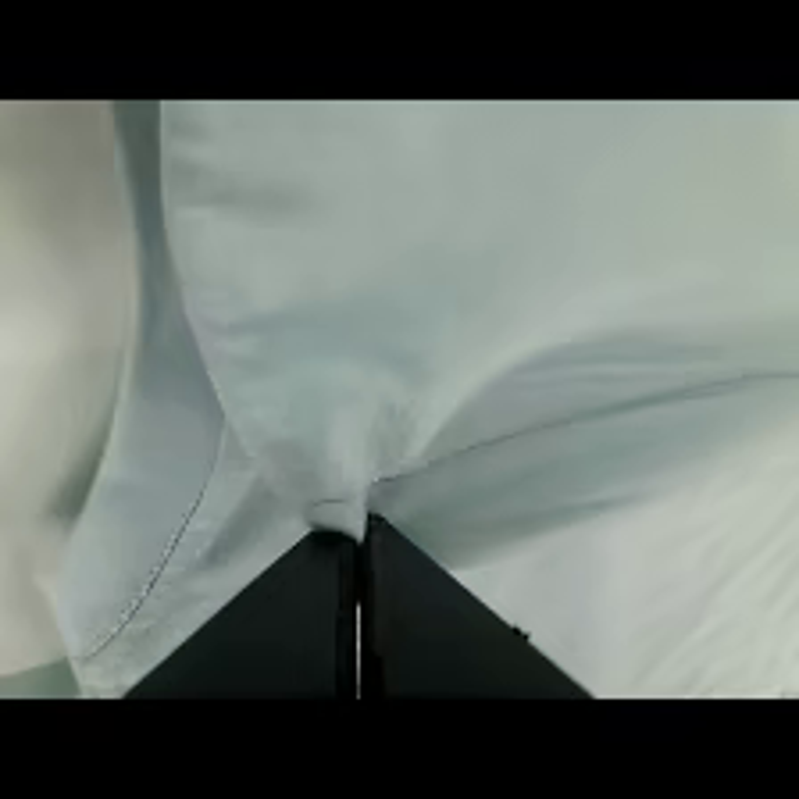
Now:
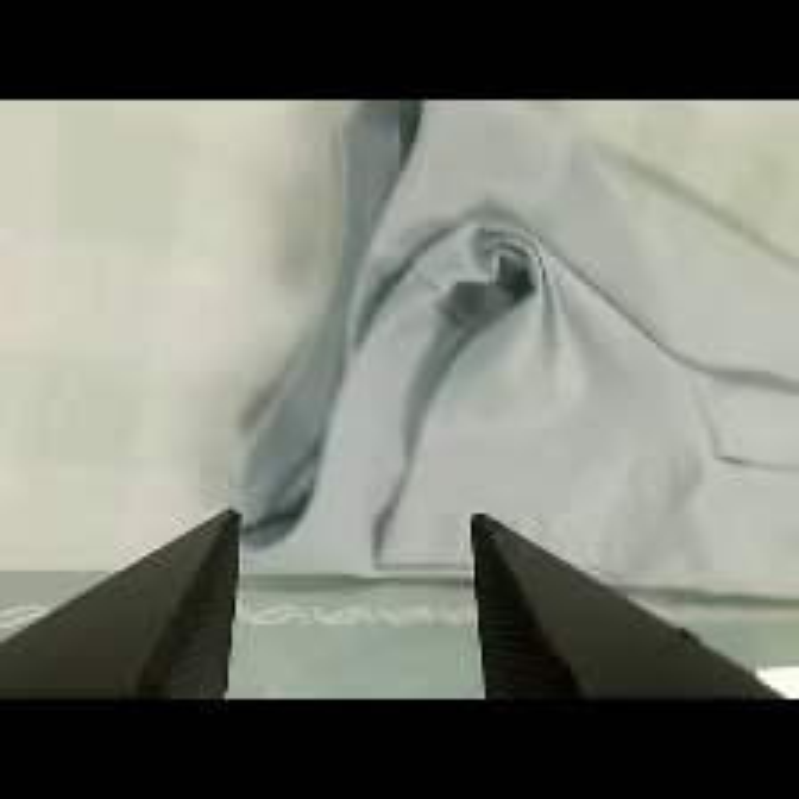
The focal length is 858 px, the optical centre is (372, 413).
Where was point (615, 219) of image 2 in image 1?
out of view
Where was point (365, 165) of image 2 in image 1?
out of view
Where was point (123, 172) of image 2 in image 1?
out of view
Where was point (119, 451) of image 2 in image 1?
out of view
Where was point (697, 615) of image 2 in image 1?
out of view
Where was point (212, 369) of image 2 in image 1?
out of view
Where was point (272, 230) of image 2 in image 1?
out of view
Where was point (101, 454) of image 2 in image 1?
out of view
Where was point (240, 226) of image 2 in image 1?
out of view
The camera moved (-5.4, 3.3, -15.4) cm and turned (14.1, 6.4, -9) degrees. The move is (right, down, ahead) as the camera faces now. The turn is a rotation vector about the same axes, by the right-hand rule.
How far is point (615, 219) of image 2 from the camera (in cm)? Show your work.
Same point in image 1: out of view, so can't triangulate
Estimated depth ≈ 38.0 cm
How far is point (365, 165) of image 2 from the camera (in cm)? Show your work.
Same point in image 1: out of view, so can't triangulate
Estimated depth ≈ 31.1 cm
